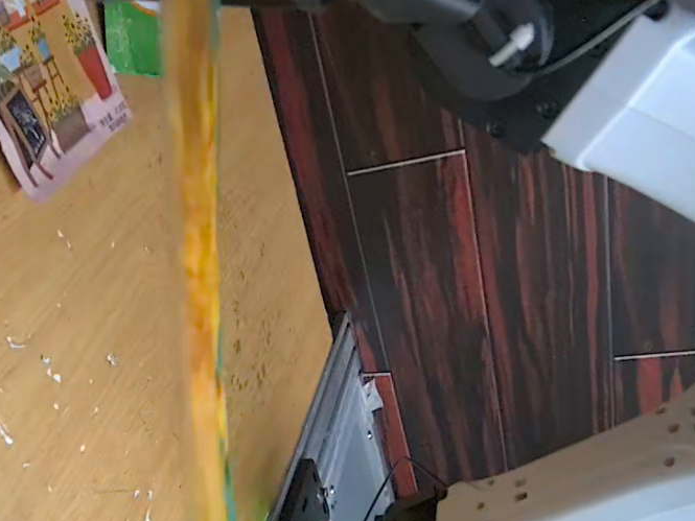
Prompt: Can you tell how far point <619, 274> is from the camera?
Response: 0.743 metres

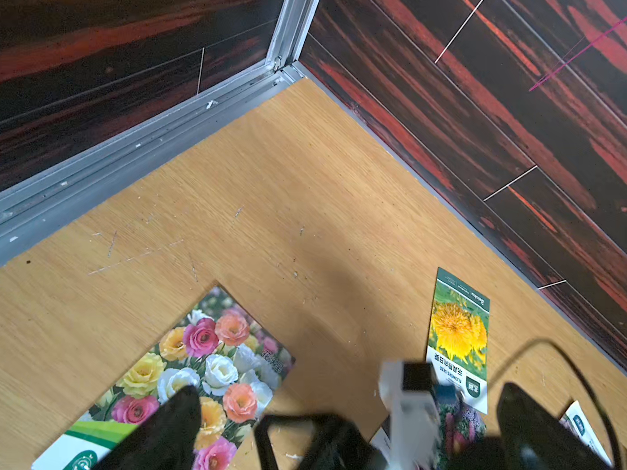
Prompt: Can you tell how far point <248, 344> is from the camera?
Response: 0.335 metres

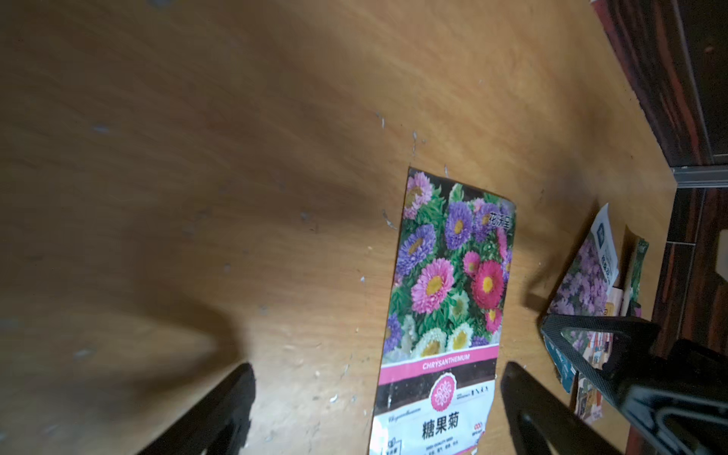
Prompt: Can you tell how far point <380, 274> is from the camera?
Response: 0.138 metres

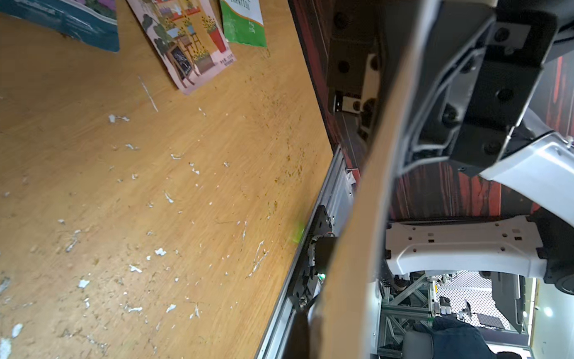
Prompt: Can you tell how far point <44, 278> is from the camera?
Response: 0.191 metres

